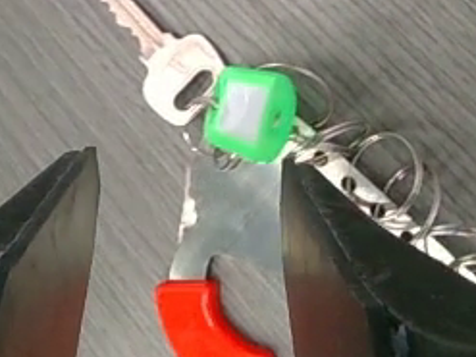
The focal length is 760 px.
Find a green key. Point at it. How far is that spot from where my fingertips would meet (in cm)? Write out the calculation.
Where the fingertips would meet: pixel (185, 177), depth ~ 14.9 cm
Green key: pixel (249, 120), depth ~ 18.8 cm
Ahead = object depth - fingertip depth = 18.8 - 14.9 = 3.9 cm
Right of the fingertips ~ 1.5 cm
Down from the fingertips ~ -0.9 cm
Total distance = sqrt(ahead**2 + right**2 + down**2) = sqrt(3.9**2 + 1.5**2 + (-0.9)**2) = 4.3 cm
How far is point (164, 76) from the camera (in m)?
0.222
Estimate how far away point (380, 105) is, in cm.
19.3
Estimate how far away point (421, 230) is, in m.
0.188
